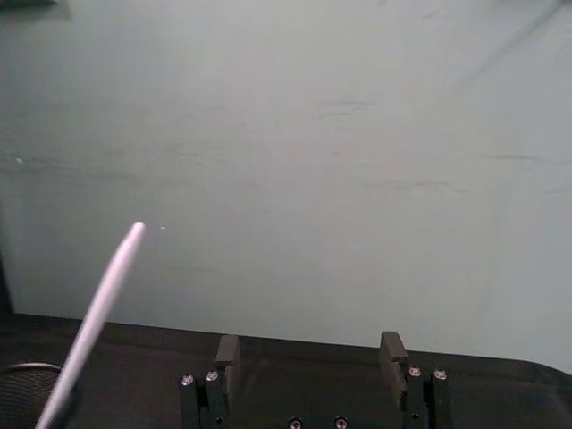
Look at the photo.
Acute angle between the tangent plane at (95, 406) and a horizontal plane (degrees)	0
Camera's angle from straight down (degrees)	67
